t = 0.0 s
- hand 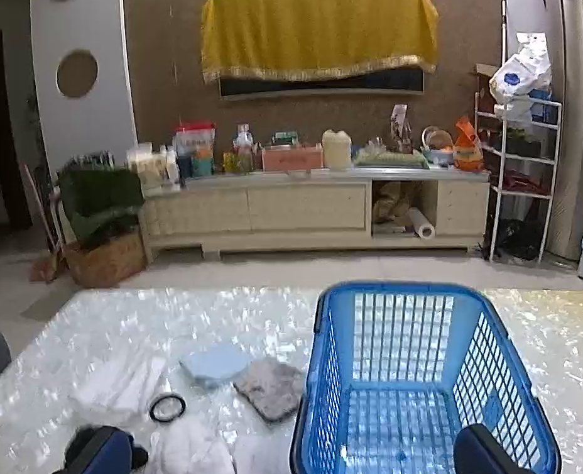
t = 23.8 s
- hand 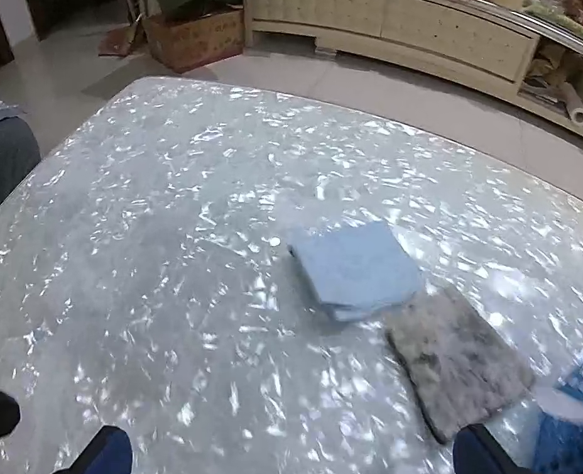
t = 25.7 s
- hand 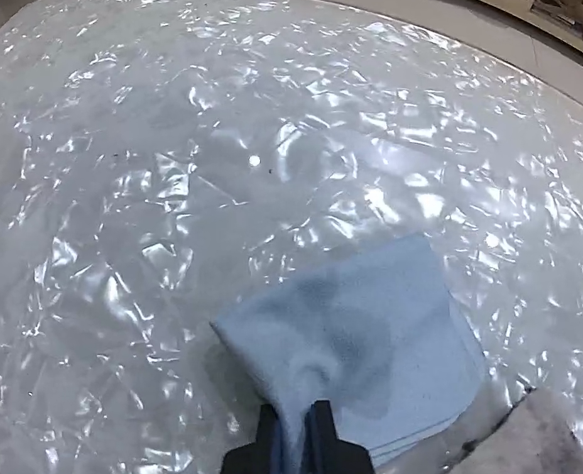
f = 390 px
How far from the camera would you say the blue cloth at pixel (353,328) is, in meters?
Measured from the camera, the blue cloth at pixel (353,328) is 0.14m away.
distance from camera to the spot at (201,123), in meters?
Measured from the camera, the spot at (201,123) is 0.21m away.
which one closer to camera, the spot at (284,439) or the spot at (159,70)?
Comparing how far the spot at (284,439) and the spot at (159,70) are from the camera, the nearer is the spot at (284,439).
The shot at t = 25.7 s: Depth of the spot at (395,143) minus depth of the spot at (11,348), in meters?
Compared with the spot at (11,348), the spot at (395,143) is farther from the lens by 0.06m.
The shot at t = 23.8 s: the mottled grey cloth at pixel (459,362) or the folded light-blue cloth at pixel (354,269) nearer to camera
Between the mottled grey cloth at pixel (459,362) and the folded light-blue cloth at pixel (354,269), the one closer to the camera is the mottled grey cloth.
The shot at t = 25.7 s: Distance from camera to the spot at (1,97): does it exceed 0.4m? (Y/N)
N
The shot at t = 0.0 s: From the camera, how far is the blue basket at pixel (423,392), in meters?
Looking through the camera, the blue basket at pixel (423,392) is about 0.41m away.
